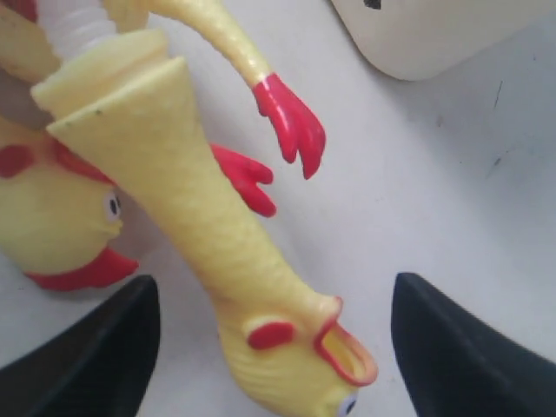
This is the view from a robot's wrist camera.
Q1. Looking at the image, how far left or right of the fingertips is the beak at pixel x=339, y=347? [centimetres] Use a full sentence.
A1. The left-right offset of the beak at pixel x=339, y=347 with respect to the end effector is 2.2 cm right.

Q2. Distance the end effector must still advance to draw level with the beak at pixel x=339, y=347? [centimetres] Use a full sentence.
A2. The approach-axis offset between the TCP and the beak at pixel x=339, y=347 is 1.8 cm.

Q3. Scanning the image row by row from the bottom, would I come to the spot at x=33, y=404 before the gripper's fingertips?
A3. Yes.

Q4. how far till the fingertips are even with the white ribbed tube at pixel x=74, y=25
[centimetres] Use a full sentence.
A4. Depth-wise, along the approach, the white ribbed tube at pixel x=74, y=25 lies in front of the fingers by 1.0 cm.

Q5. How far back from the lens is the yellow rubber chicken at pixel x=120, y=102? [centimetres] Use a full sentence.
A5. Seen from the camera, the yellow rubber chicken at pixel x=120, y=102 lies at a depth of 10.2 cm.

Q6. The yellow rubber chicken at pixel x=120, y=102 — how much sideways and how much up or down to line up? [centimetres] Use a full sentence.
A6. The gripper is lined up with the yellow rubber chicken at pixel x=120, y=102 once it moves 3.7 cm left and 5.6 cm up.

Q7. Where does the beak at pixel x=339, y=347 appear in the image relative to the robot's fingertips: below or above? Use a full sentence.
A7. In the image, the beak at pixel x=339, y=347 is below the robot's fingertips.

